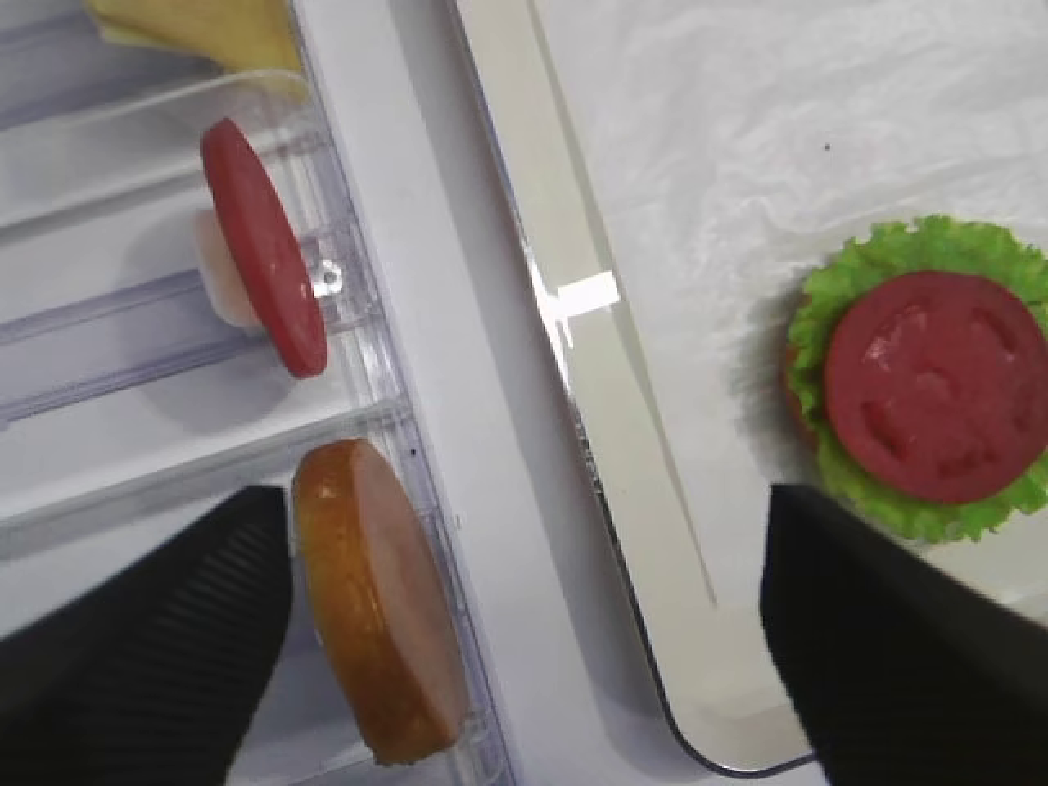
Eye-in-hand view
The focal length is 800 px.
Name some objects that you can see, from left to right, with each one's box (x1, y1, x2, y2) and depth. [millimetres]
1. clear plastic container: [0, 2, 513, 786]; 300 mm
2. red tomato slice: [201, 118, 328, 378]; 234 mm
3. brown bread bun: [293, 440, 470, 765]; 200 mm
4. white cutting board: [458, 0, 1048, 773]; 313 mm
5. brown bread bun: [779, 344, 819, 452]; 293 mm
6. green lettuce leaf: [786, 216, 1048, 542]; 293 mm
7. red tomato slice: [825, 272, 1048, 504]; 282 mm

